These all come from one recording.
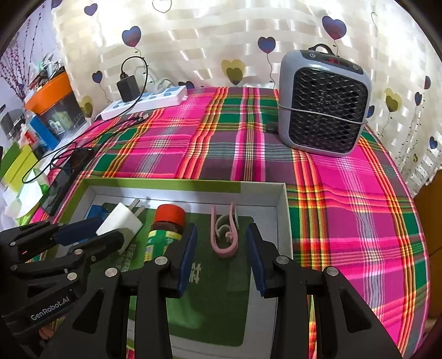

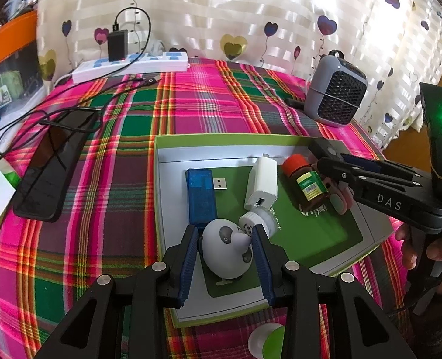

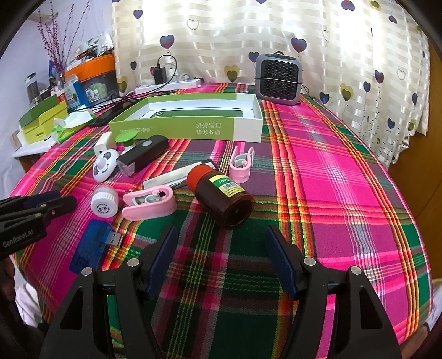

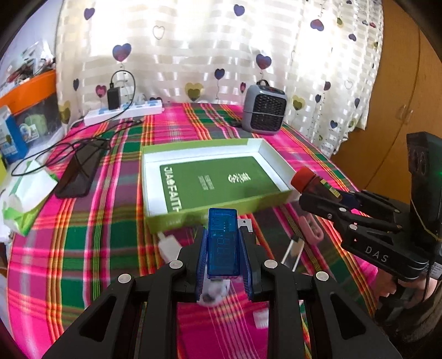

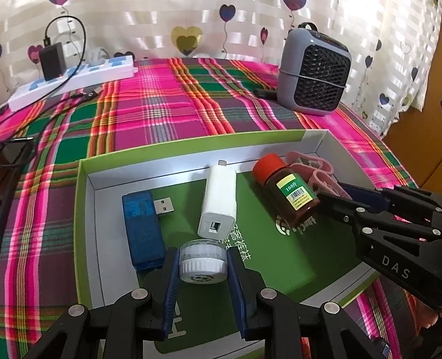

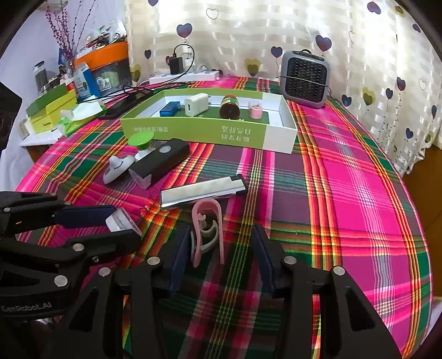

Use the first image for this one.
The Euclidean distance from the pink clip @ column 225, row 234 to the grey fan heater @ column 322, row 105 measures 0.17 metres.
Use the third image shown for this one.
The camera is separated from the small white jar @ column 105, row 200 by 0.12 metres.
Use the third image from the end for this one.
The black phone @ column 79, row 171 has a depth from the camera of 0.23 metres.
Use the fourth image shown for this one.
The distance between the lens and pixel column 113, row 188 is 0.23 metres.
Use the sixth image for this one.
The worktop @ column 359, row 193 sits 0.15 metres from the camera.
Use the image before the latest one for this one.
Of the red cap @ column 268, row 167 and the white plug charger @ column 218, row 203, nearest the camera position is the white plug charger.
